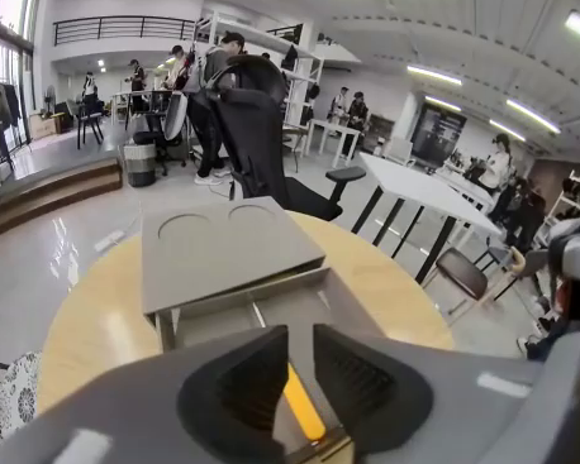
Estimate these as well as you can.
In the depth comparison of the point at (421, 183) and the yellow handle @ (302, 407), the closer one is the yellow handle @ (302, 407).
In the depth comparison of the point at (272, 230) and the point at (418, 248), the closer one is the point at (272, 230).
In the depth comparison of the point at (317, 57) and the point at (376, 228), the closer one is the point at (376, 228).
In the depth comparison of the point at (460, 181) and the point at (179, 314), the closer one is the point at (179, 314).
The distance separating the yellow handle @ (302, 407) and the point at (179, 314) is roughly 6.3 inches.
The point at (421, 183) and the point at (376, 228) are 43.4 inches apart.
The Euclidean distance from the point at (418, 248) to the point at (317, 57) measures 133.5 inches.
